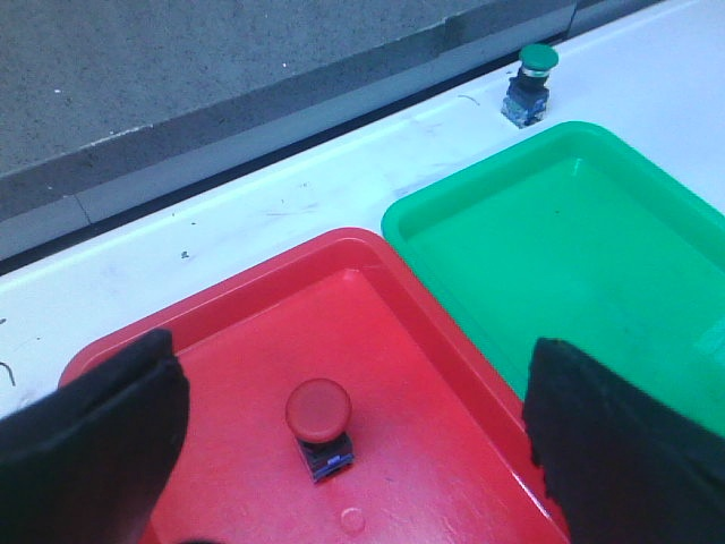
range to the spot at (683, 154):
57.2 centimetres.
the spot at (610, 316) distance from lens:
44.6 centimetres.
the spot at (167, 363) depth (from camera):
9.5 centimetres.
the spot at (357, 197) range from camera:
52.7 centimetres.
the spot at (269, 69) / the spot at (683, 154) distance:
42.3 centimetres.
